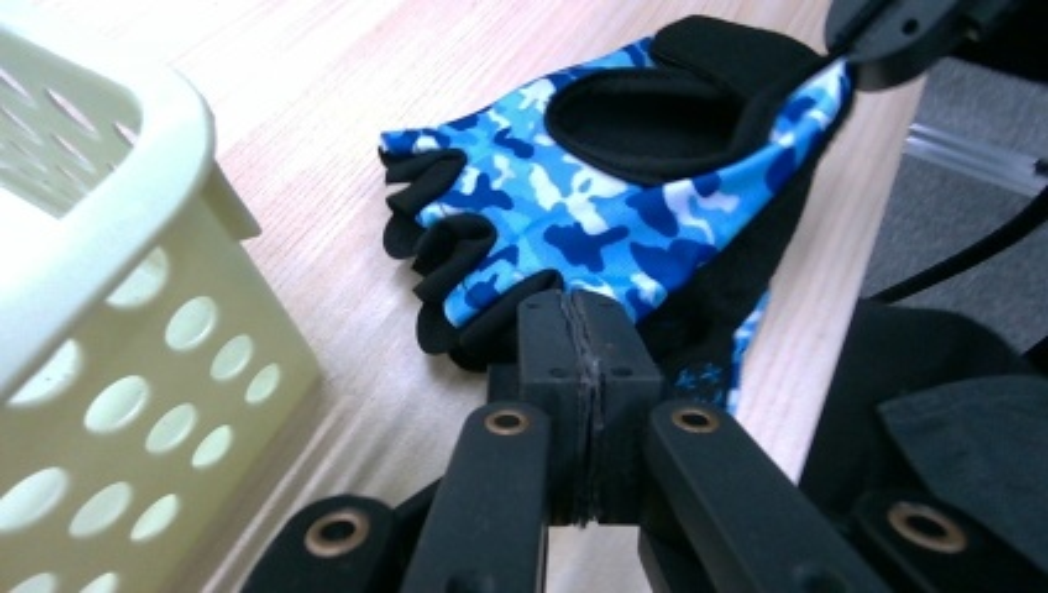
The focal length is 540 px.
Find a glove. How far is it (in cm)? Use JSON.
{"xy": [587, 189], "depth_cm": 12.3}
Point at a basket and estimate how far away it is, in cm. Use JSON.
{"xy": [159, 364], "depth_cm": 8.1}
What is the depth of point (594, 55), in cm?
19.9
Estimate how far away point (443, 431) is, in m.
0.131
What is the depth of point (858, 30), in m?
0.120
